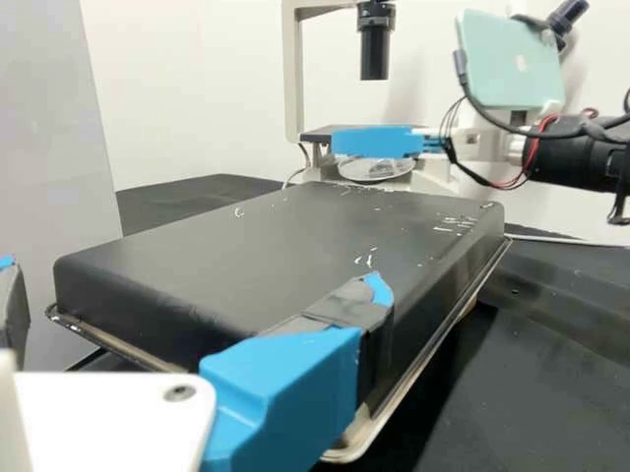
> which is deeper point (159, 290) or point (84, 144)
Point (84, 144)
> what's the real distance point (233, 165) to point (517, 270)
Approx. 30.8 in
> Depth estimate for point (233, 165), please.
Approx. 45.0 in
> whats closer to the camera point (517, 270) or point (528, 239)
Point (517, 270)
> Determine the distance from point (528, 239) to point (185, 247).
Approx. 20.2 in
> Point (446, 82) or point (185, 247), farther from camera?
Point (446, 82)
